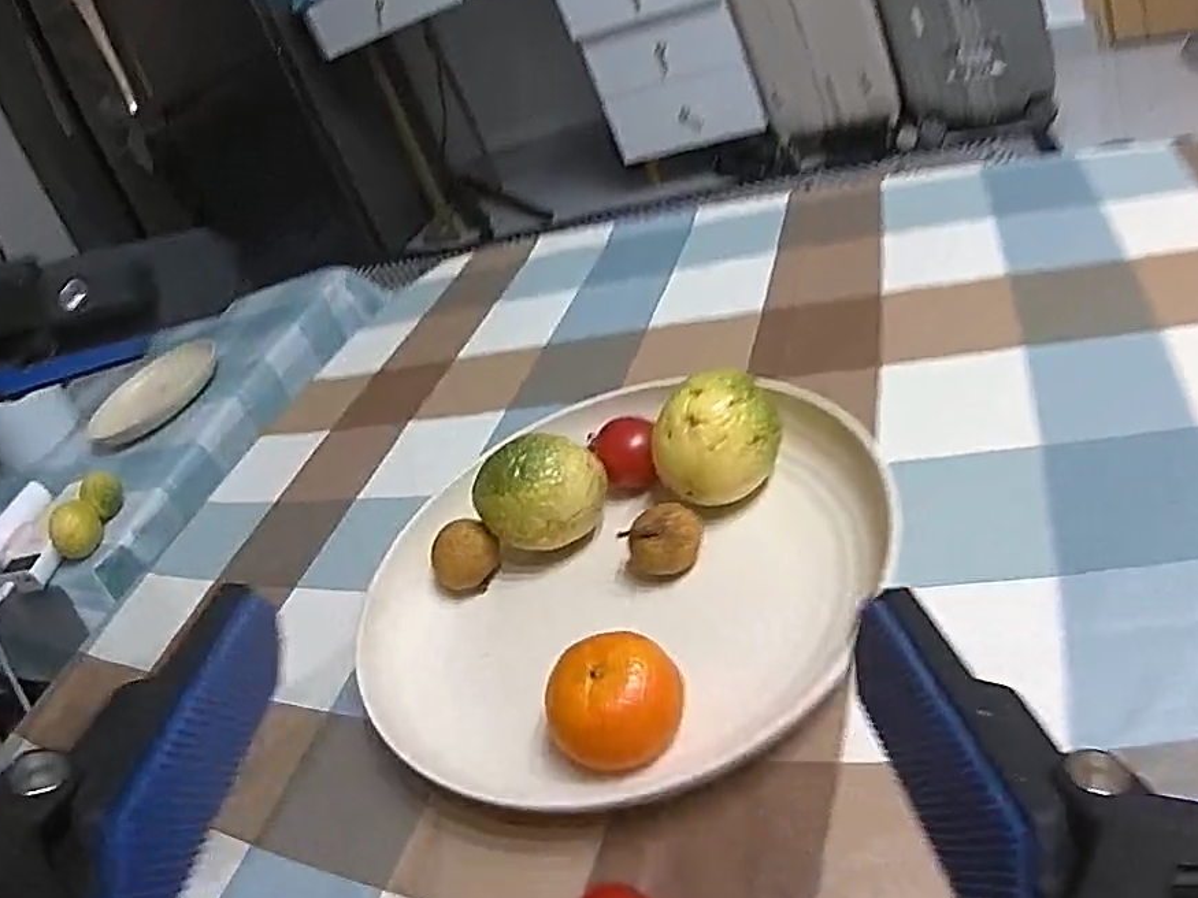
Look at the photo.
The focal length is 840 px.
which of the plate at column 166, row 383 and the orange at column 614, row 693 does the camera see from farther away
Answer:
plate
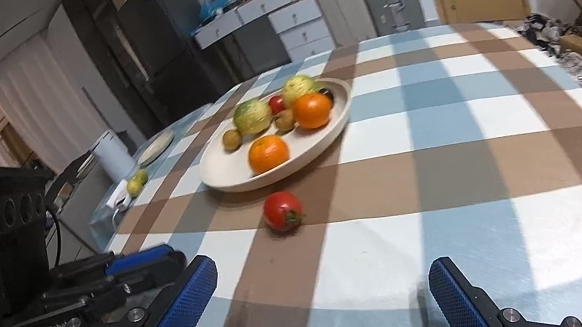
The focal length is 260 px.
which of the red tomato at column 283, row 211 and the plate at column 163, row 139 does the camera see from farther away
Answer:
plate
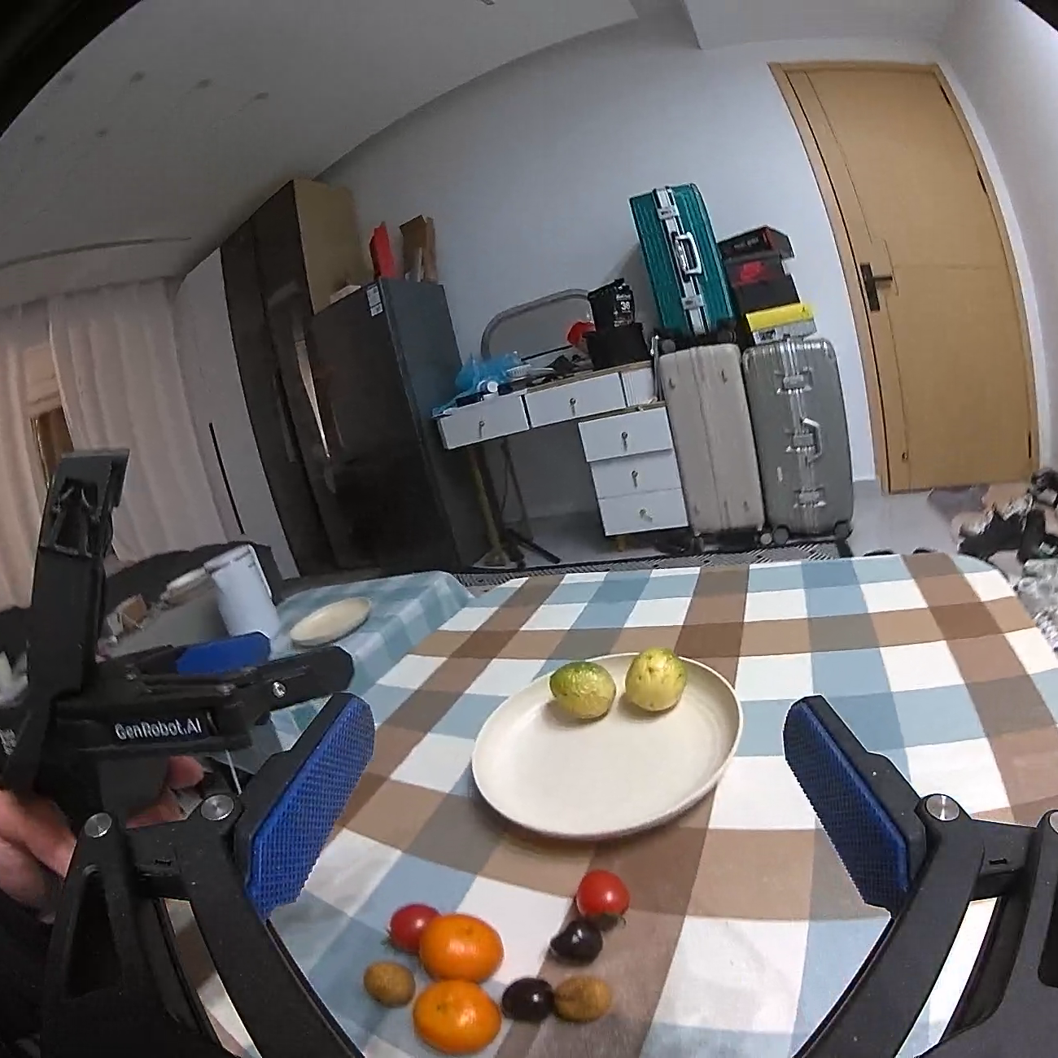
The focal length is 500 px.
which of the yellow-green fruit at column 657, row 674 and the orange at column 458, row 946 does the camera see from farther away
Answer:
yellow-green fruit
